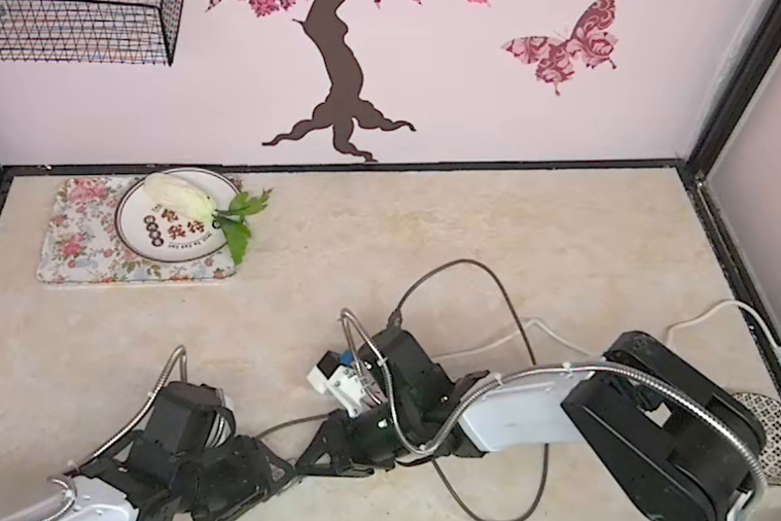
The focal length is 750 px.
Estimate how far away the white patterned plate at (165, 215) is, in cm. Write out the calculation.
Real size ≈ 16.1 cm
Opposite edges: (114, 215), (216, 215)
Size in the image = 216 − 114 = 102 px
Depth = focal length × real size / size in the image = 750 × 16.1 / 102 = 118.4 cm
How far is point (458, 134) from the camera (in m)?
1.244
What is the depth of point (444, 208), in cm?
118.8
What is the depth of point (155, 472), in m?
0.699
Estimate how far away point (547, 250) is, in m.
1.132
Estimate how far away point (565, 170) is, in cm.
123.6
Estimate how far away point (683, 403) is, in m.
0.493
